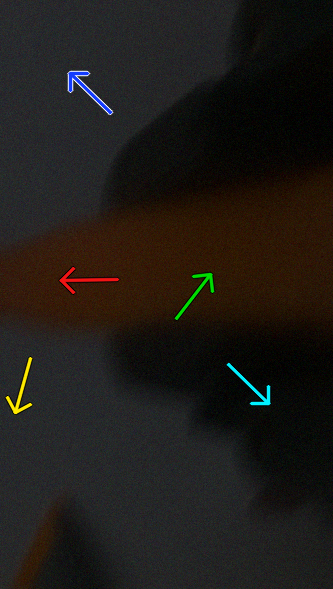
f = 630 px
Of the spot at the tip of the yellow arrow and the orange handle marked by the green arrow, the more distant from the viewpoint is the spot at the tip of the yellow arrow.
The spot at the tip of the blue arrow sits twenty-seven centimetres from the camera.
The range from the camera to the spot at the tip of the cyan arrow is seven centimetres.
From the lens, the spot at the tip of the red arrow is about ten centimetres away.
